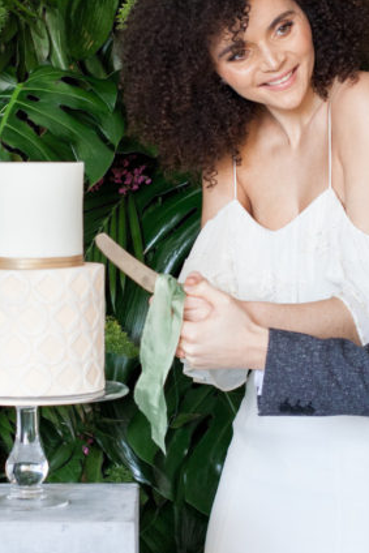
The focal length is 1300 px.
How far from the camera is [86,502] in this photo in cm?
155

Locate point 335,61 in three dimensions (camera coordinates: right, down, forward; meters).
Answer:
(0.23, -0.33, 2.00)

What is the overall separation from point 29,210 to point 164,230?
102 centimetres

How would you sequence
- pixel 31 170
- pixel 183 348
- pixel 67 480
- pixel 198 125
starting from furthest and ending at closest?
pixel 67 480 > pixel 198 125 > pixel 183 348 > pixel 31 170

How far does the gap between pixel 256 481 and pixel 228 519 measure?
0.08m

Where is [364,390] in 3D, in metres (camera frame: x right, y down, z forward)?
(0.24, 0.15, 1.69)

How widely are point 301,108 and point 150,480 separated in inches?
33.3

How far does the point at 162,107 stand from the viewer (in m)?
2.12

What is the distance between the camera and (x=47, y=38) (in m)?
2.45

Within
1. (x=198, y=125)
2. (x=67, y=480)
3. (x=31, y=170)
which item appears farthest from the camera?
(x=67, y=480)

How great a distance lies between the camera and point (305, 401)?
5.61 feet

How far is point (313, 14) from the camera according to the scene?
202cm

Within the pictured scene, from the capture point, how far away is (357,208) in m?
1.89

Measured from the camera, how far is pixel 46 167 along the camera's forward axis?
4.85 feet

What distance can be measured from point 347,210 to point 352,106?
0.16m

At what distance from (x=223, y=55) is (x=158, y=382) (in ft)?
1.74

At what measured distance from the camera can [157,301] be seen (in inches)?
67.5

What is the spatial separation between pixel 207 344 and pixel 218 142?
0.46 metres

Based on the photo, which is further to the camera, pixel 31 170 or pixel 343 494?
pixel 343 494

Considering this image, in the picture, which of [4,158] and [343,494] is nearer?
[343,494]

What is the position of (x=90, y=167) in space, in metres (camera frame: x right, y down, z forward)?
(-0.17, -0.20, 2.36)

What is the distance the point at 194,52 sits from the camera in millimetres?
2027

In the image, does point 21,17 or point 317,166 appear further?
point 21,17
